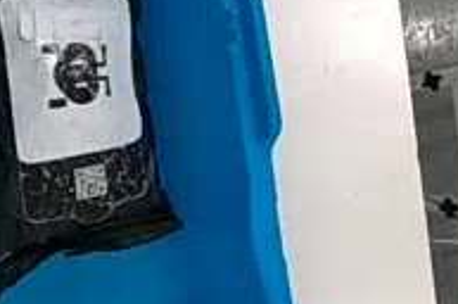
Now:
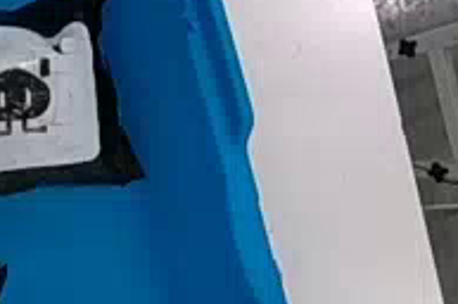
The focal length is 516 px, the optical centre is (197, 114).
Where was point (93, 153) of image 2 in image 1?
[135, 134]
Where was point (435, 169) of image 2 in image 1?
[447, 205]
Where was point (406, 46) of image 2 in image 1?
[431, 79]
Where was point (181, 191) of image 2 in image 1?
[206, 185]
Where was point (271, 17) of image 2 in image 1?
[304, 36]
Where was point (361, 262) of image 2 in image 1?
[364, 278]
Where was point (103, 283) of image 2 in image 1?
[122, 263]
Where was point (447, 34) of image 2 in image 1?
out of view
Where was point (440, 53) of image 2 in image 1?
out of view
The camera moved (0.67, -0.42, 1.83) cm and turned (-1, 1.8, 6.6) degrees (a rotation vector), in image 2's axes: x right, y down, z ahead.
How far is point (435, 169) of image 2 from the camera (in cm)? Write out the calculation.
In image 1: (447, 205)
Lens distortion: small
Corrected for the turn = (447, 205) rotated by (1, -1.8, -6.6) degrees = (435, 167)
Shift in y = 167 - 169 = -2 px, too small to triangulate
Depth by eye: about 107.6 cm
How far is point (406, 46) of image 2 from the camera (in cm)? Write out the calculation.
In image 1: (431, 79)
Lens distortion: small
Corrected for the turn = (431, 79) rotated by (1, -1.8, -6.6) degrees = (406, 45)
Shift in y = 45 - 46 = -1 px, too small to triangulate
Depth by eye: about 106.1 cm
